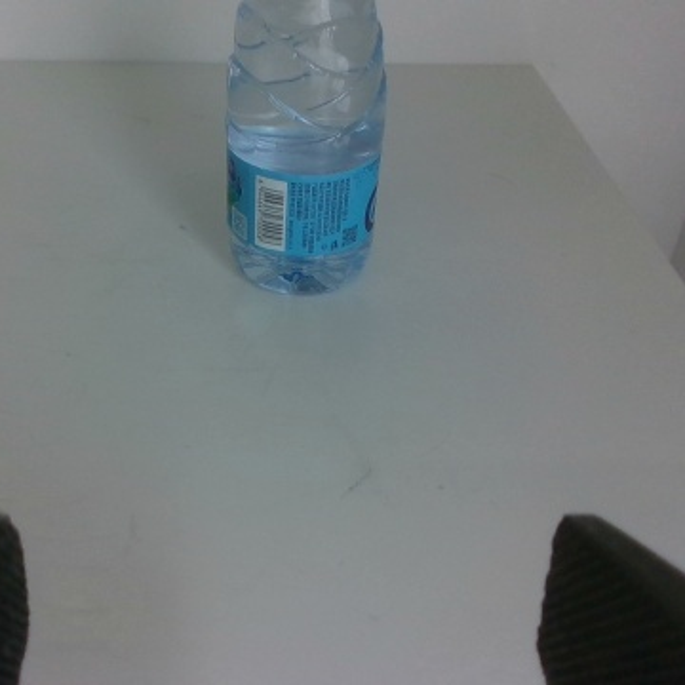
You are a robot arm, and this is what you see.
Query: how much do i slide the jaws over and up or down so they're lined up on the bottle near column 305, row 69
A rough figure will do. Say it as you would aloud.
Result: right: two centimetres; up: five centimetres
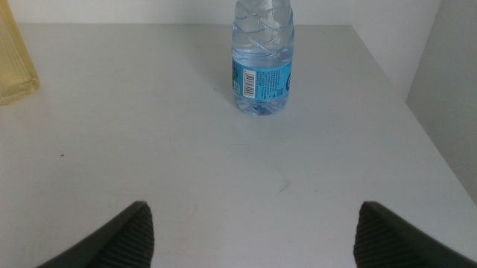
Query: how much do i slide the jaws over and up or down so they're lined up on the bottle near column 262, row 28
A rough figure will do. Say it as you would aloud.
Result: right: two centimetres; up: five centimetres
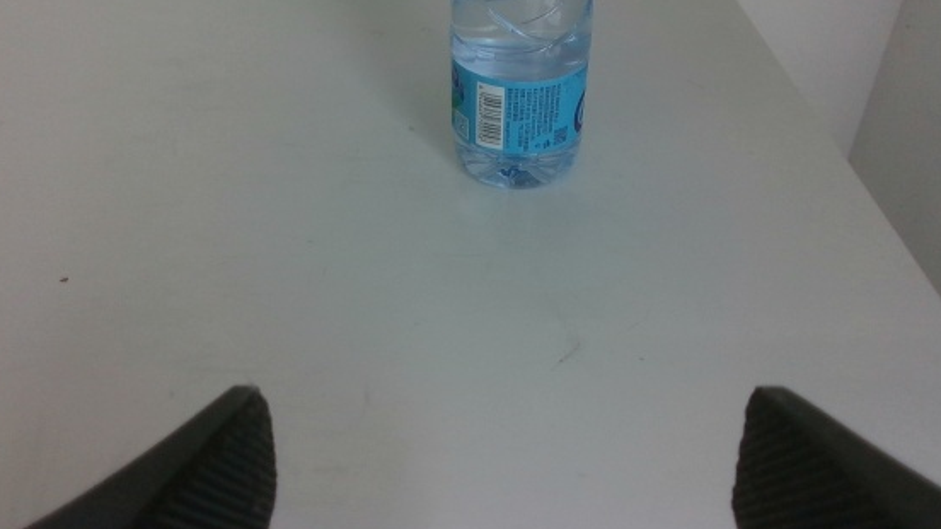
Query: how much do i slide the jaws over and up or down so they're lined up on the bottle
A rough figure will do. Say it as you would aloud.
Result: right: two centimetres; up: five centimetres
